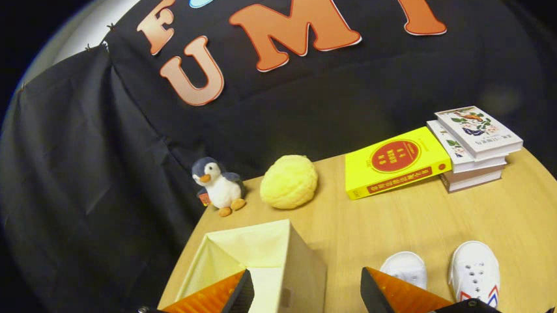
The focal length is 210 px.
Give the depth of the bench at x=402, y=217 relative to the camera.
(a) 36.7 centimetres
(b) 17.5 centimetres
a
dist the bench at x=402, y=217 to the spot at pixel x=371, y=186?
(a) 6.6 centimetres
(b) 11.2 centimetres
b
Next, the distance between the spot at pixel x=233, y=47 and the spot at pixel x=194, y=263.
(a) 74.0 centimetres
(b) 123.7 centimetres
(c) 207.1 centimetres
a
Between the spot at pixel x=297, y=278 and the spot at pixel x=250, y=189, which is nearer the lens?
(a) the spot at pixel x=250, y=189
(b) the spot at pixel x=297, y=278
b
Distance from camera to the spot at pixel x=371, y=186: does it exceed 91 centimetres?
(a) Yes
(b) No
b
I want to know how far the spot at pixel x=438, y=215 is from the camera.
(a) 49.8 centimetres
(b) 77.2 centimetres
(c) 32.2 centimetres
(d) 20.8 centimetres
c
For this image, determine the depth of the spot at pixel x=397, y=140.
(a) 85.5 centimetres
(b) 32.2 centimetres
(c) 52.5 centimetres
c
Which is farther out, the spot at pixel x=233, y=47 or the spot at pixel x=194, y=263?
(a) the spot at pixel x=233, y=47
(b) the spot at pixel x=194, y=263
a
